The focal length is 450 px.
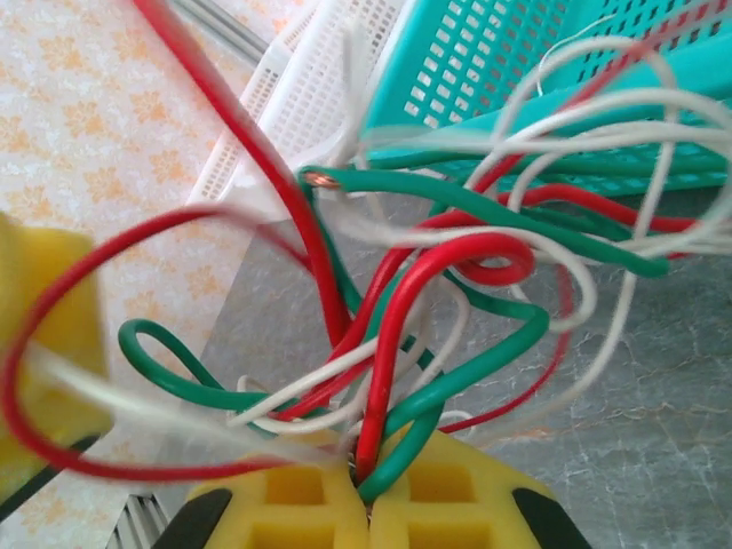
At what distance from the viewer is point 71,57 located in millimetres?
630

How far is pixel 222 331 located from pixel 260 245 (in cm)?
13.5

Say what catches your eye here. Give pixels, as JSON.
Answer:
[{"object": "yellow block", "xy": [34, 343]}]

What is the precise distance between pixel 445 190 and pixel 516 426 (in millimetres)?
175

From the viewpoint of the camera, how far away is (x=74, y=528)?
0.60m

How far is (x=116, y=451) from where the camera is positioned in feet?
2.07

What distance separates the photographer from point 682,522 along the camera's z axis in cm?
15.2

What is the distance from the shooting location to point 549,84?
0.29 meters

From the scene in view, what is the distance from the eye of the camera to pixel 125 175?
0.66 meters

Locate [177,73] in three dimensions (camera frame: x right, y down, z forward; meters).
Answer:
(-0.310, -0.317, 0.713)

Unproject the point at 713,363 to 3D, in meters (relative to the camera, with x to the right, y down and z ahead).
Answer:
(0.128, 0.034, 0.165)

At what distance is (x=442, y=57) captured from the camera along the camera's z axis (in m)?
0.26

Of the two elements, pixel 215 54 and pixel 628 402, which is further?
pixel 215 54

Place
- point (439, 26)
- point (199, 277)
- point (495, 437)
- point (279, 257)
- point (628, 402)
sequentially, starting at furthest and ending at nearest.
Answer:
point (199, 277) > point (279, 257) > point (439, 26) > point (495, 437) > point (628, 402)

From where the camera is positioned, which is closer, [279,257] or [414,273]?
[414,273]

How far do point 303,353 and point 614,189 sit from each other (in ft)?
0.97

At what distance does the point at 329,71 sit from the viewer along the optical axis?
0.52 m

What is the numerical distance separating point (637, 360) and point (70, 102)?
0.75 metres
